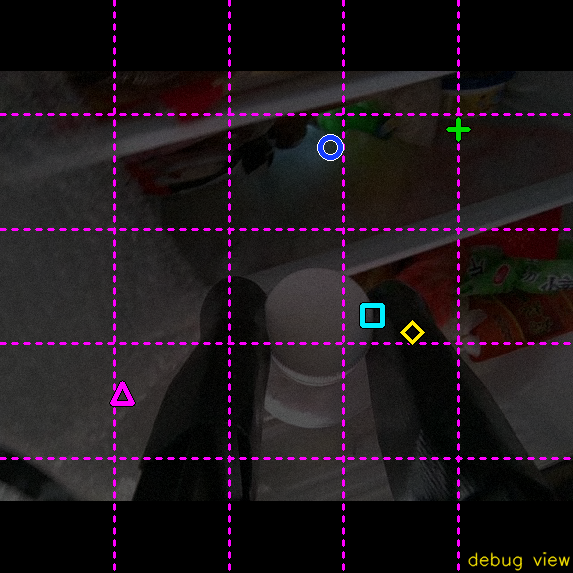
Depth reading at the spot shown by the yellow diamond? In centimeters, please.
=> Close to 7.4 centimetres.
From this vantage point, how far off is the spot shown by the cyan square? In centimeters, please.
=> 8.9 centimetres, roughly.
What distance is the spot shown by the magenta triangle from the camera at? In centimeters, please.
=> Depth: 19.7 centimetres.
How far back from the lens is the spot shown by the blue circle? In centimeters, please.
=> About 49.7 centimetres.
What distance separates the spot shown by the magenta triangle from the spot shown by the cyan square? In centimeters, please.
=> About 16.4 centimetres, straight-line.
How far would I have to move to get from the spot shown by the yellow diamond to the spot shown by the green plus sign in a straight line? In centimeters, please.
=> Around 50.2 centimetres, point to point.
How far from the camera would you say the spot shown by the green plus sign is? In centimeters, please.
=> 47.8 centimetres or so.
